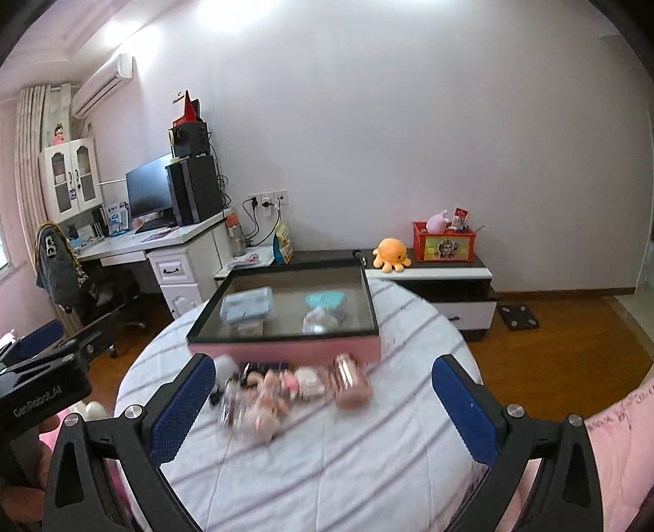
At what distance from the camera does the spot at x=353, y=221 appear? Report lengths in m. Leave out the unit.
1.51
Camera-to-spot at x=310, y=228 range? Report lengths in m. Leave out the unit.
1.56
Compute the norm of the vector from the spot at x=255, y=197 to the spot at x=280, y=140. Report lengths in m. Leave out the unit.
0.39
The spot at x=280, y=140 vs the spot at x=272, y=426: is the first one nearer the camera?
no
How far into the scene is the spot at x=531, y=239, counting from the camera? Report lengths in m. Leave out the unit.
1.34
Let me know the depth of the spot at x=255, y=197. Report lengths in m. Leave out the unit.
1.52
